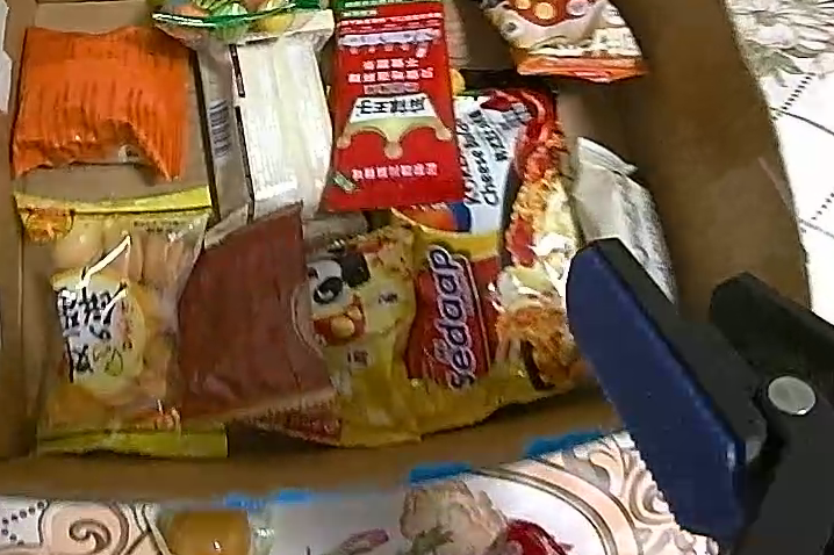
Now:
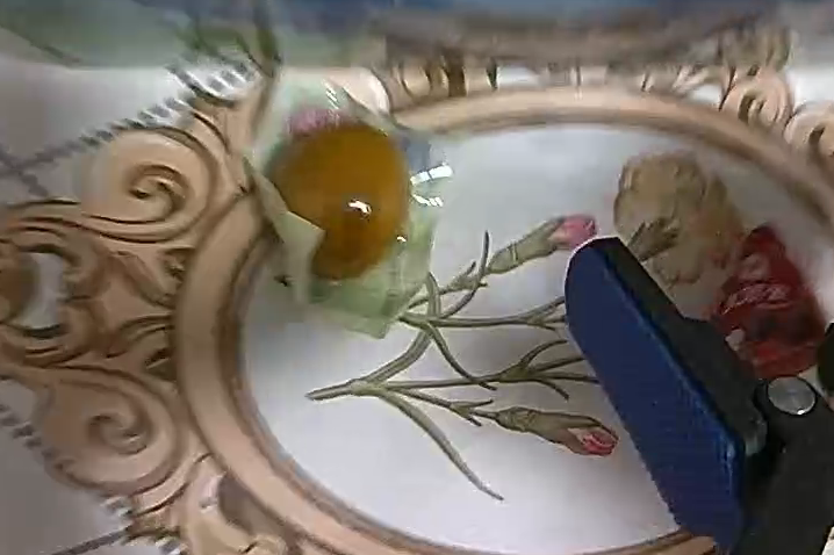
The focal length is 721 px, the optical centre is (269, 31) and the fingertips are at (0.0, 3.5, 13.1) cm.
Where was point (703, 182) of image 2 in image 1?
[471, 497]
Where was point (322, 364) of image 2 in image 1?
out of view
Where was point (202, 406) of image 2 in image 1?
out of view
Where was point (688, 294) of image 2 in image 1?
out of view
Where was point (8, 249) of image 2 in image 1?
out of view
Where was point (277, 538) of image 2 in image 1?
out of view
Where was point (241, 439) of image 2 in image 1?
out of view
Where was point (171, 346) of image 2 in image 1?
out of view
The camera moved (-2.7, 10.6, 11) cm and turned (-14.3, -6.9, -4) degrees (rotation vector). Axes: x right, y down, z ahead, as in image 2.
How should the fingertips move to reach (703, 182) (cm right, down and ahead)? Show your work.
Same point in image 1: (471, 497)
Lens distortion: too large to triangulate
Estimated depth ≈ 21.0 cm
Right of the camera ≈ 14.8 cm
Down from the camera ≈ 5.2 cm
From the fingertips = (right, down, depth) − fingertips = (14.8, 5.2, 21.0) − (0.0, 3.5, 13.1) = (14.8, 1.7, 7.9) cm
Between the fingers? no
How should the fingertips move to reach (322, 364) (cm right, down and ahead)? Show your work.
Same point in image 1: out of view, so can't triangulate
Estimated depth ≈ 19.4 cm
Right of the camera ≈ 1.5 cm
Down from the camera ≈ 9.7 cm
From the fingertips = (right, down, depth) − fingertips = (1.5, 9.7, 19.4) − (0.0, 3.5, 13.1) = (1.5, 6.2, 6.3) cm
Between the fingers? no
